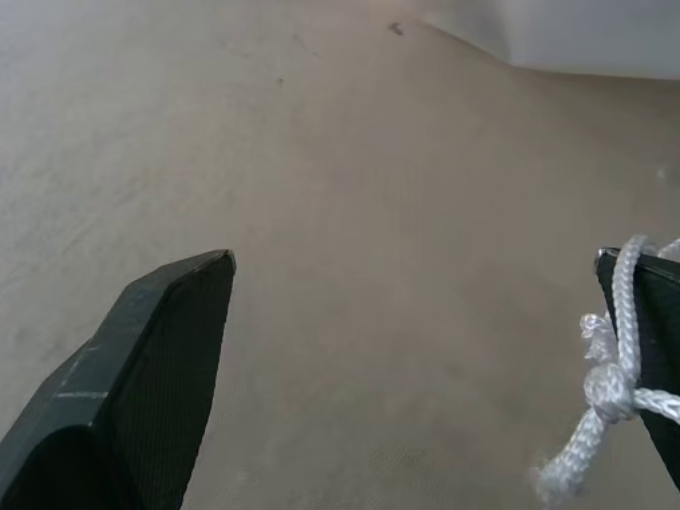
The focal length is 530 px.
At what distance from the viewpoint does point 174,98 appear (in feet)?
0.580

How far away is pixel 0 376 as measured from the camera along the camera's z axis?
127mm

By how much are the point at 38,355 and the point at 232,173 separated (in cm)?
7.0

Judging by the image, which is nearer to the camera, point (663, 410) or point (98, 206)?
point (663, 410)

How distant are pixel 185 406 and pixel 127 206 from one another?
3.57 inches

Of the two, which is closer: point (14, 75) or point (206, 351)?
point (206, 351)

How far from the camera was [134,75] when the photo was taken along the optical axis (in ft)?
0.598

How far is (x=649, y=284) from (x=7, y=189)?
16.4cm

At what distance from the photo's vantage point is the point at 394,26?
0.197 m

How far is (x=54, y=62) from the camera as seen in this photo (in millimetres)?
185

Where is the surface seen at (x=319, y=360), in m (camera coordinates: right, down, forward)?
(-0.005, 0.025, 0.125)

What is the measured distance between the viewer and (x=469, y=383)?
0.120 metres

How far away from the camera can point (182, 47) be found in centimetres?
19.1

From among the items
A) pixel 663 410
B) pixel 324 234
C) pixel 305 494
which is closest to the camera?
pixel 663 410

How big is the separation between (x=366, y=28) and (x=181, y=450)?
16.8 cm

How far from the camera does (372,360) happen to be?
125mm

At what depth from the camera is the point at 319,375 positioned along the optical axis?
123mm

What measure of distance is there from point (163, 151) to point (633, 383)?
0.139 metres

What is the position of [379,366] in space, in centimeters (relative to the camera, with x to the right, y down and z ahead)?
(0.9, 2.6, 12.5)

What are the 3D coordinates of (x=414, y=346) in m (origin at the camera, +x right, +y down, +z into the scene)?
(0.018, 0.022, 0.127)

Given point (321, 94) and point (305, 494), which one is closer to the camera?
point (305, 494)

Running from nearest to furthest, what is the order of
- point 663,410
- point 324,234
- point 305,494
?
point 663,410
point 305,494
point 324,234

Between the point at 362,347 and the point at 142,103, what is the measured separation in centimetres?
11.1
